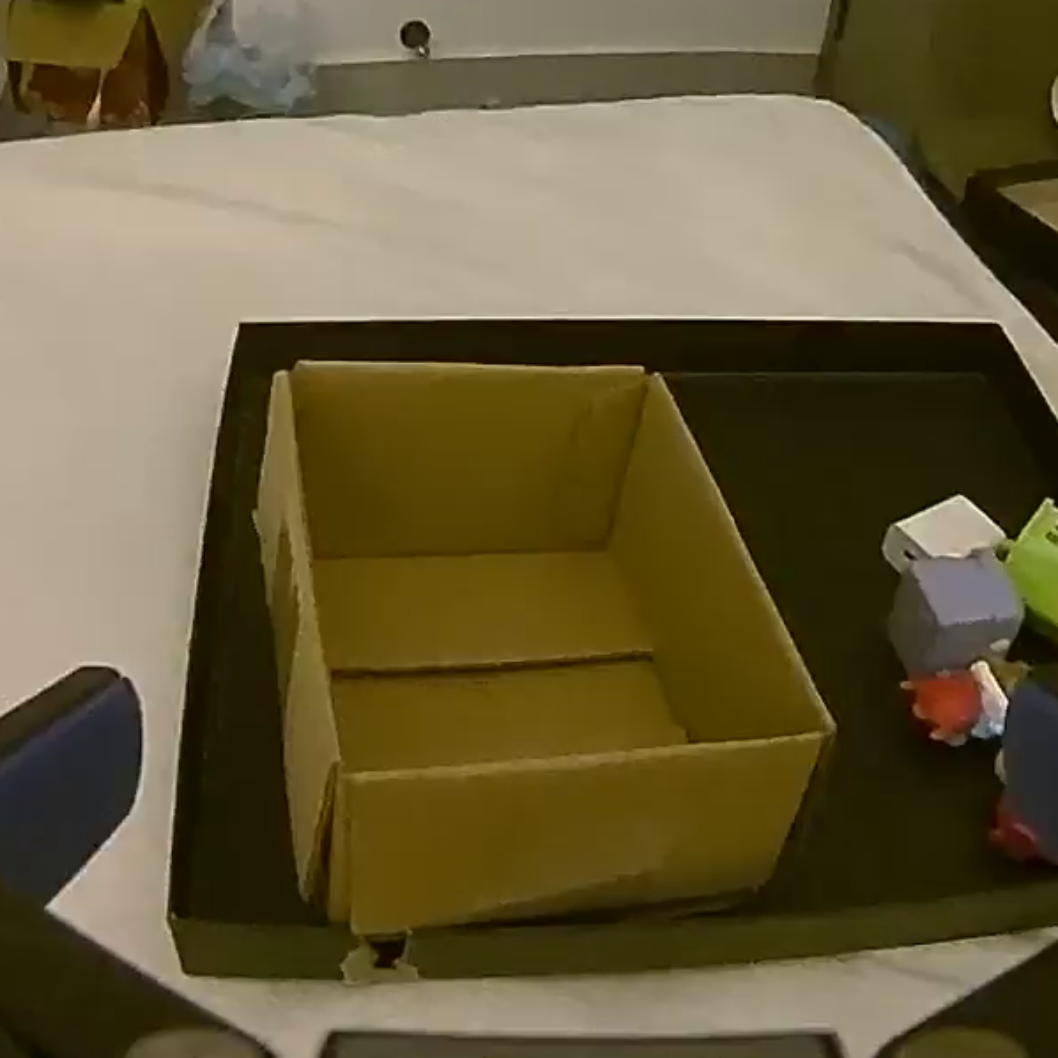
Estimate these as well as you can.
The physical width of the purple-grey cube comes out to 2.2 inches.
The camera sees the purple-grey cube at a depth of 20.5 inches.
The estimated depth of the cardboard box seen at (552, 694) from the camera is 20.0 inches.
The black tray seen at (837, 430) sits 26.7 inches from the camera.
